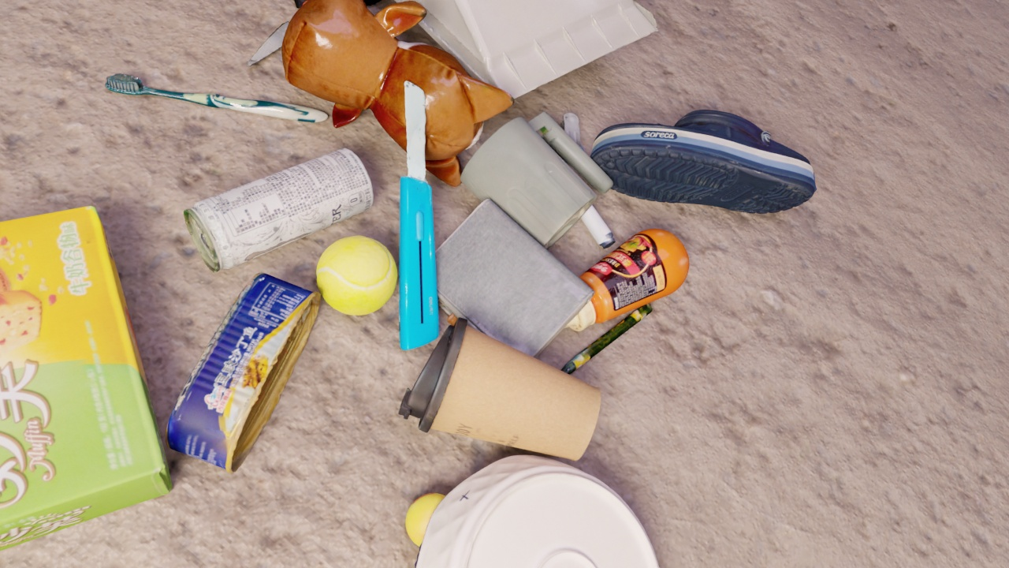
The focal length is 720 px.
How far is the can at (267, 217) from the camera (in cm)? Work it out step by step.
Edge pixels: (193, 241), (368, 176)
Actual span across the line of sight ≈ 15.7 cm
Span in the image = √((368 − 193)² + (241 − 176)²) = 187 px
Depth = focal length × actual span / span in the image = 720 × 15.7 / 187 = 60.4 cm
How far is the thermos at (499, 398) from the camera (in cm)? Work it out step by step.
Edge pixels: (423, 367), (585, 452)
Actual span across the line of sight ≈ 14.3 cm
Span in the image = √((585 − 423)² + (452 − 367)²) = 183 px
Depth = focal length × actual span / span in the image = 720 × 14.3 / 183 = 56.3 cm
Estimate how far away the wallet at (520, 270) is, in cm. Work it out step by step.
Edge pixels: (449, 236), (559, 332)
Actual span across the line of sight ≈ 12.8 cm
Span in the image = √((559 − 449)² + (332 − 236)²) = 146 px
Depth = focal length × actual span / span in the image = 720 × 12.8 / 146 = 63.1 cm
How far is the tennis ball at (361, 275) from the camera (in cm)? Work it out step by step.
Edge pixels: (316, 275), (398, 275)
Actual span across the line of sight ≈ 6.8 cm
Span in the image = 398 − 316 = 82 px
Depth = focal length × actual span / span in the image = 720 × 6.8 / 82 = 59.7 cm
